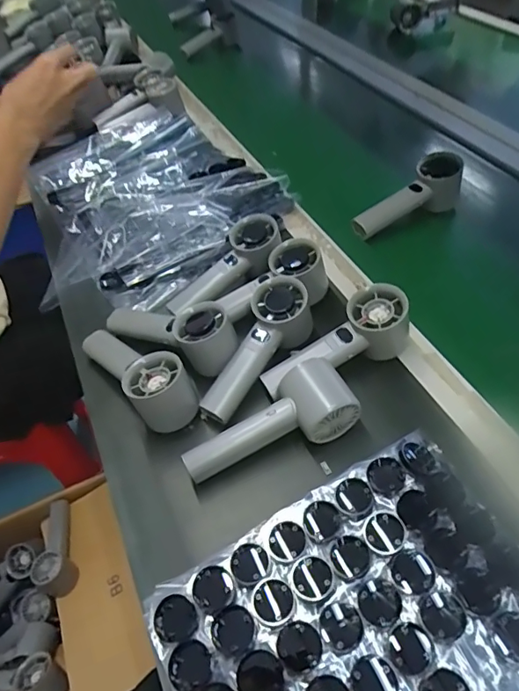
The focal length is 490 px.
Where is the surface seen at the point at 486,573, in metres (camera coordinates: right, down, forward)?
(0.160, 0.161, 0.348)

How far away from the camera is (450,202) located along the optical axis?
0.657 m

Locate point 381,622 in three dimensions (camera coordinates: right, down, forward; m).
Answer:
(0.082, 0.188, 0.333)

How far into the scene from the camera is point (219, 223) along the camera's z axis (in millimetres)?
638

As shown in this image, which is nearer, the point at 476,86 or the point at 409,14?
the point at 409,14

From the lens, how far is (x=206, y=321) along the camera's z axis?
49.1 cm

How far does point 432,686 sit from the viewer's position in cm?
31.2

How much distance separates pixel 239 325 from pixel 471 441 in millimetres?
259

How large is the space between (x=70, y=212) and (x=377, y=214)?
0.437m

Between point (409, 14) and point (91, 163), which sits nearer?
point (91, 163)

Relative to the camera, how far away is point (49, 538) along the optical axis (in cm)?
88.2

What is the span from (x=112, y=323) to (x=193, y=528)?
0.819 feet

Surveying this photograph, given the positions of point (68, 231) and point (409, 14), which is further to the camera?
point (409, 14)

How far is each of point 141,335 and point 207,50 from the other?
1027 mm

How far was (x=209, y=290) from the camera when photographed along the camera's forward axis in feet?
1.846

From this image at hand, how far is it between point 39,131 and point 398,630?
0.647 m

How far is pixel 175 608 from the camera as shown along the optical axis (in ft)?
1.164

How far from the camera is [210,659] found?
33.2cm

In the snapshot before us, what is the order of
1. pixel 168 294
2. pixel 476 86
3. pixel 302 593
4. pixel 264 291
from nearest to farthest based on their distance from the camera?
pixel 302 593
pixel 264 291
pixel 168 294
pixel 476 86

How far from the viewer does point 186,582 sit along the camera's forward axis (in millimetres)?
371

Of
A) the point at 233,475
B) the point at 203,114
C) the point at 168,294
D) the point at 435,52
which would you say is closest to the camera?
the point at 233,475

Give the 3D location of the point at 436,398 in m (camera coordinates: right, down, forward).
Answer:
(0.174, 0.052, 0.482)

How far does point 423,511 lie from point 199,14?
5.441ft
